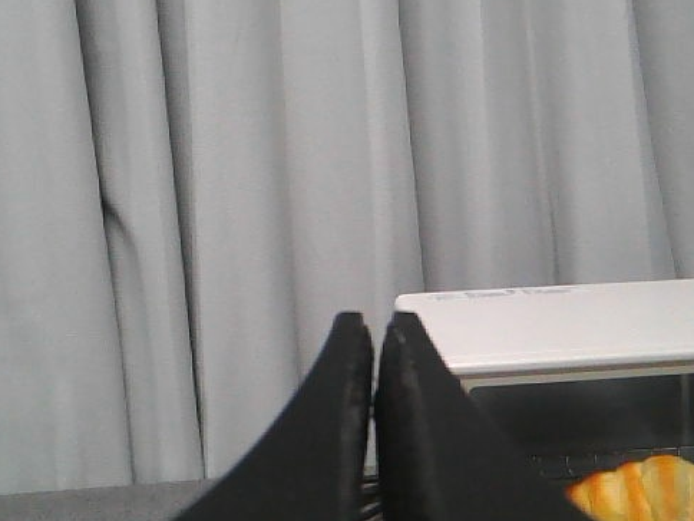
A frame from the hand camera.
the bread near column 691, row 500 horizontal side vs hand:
right
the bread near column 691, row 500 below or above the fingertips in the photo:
below
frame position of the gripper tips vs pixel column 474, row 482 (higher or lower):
higher
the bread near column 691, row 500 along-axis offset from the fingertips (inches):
10
